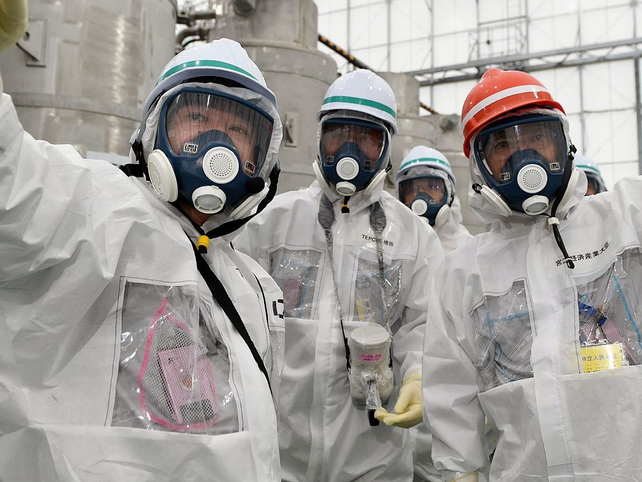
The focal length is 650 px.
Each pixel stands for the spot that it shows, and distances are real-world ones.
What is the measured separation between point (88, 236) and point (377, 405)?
1.38 metres

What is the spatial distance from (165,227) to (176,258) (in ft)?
0.23

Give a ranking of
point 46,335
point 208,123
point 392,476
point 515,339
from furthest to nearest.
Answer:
point 392,476 > point 515,339 > point 208,123 > point 46,335

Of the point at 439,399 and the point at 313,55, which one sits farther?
the point at 313,55

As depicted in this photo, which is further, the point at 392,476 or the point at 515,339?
the point at 392,476

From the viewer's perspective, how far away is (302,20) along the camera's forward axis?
490 centimetres

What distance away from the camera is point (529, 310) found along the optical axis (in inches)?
68.8

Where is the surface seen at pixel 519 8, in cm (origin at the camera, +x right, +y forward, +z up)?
(441, 1427, 514)

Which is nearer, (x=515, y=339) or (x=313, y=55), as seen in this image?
(x=515, y=339)

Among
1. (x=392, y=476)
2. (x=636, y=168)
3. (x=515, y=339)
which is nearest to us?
(x=515, y=339)

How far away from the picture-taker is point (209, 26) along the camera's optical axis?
5687 mm

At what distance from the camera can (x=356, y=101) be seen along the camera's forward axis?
2564 millimetres

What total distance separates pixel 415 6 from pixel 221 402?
15535 millimetres

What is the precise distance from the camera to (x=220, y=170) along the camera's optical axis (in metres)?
1.40

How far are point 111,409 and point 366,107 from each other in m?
1.67

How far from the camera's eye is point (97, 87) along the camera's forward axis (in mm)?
3242

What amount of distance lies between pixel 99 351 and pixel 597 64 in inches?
556

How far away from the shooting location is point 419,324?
8.33ft

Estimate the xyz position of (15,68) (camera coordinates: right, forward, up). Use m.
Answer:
(-1.50, 3.18, 0.85)

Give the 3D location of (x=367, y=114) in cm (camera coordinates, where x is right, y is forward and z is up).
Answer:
(18, 256, 50)

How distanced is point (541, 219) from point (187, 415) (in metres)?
1.14

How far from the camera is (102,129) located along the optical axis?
325cm

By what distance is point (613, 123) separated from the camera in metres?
13.3
